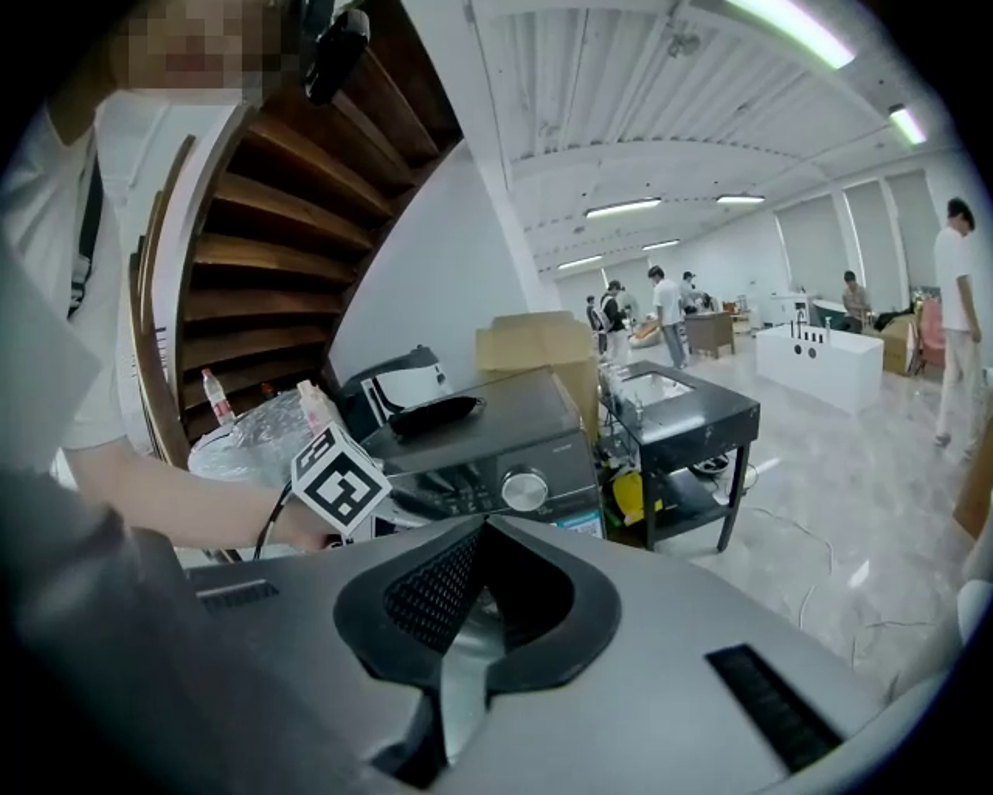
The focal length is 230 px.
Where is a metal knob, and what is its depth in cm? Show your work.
Position in the image: (525, 489)
Endpoints: (501, 491), (546, 491)
Span in pixels = 546 − 501 = 45 px
Actual span ≈ 6.2 cm
Depth = focal length × actual span / span in pixels = 230 × 6.2 / 45 = 31.7 cm
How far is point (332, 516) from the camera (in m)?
0.172
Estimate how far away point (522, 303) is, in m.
1.595
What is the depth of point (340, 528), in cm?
17.4
